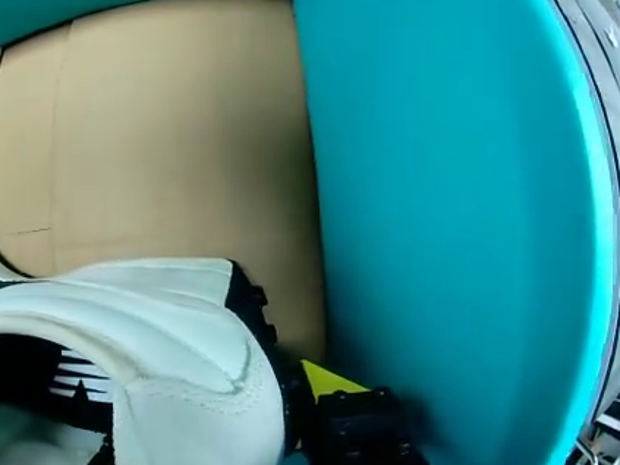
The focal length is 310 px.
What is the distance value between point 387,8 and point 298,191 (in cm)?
9.9

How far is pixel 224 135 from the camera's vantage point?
14.6 centimetres

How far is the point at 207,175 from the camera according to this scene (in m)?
0.14

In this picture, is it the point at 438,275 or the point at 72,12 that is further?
the point at 72,12

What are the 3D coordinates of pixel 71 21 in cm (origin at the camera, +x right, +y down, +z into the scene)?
(-14.8, -14.5, 12.2)

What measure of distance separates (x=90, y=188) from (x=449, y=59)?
6.27 inches

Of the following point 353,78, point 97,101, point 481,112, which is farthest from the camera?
point 97,101

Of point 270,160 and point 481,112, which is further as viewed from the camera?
point 270,160

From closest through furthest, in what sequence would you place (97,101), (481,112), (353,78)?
(481,112) < (353,78) < (97,101)

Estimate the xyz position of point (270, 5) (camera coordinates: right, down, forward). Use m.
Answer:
(-0.018, -0.143, 0.156)

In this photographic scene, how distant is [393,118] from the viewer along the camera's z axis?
8.5cm

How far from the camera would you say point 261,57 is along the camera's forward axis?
153 millimetres

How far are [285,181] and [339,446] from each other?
0.394ft

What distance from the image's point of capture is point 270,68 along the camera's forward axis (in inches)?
6.05

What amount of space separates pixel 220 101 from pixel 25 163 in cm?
11.9

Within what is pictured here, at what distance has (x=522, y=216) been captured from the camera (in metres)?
0.05

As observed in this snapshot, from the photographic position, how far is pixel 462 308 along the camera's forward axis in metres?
0.06

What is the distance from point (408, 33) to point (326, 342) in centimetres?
14.2

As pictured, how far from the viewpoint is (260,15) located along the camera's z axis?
15.4 centimetres

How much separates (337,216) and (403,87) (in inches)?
2.70

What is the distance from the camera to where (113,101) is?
13.1 centimetres

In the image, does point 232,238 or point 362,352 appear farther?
point 232,238

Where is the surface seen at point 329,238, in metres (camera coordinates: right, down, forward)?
(0.009, 0.003, 0.146)
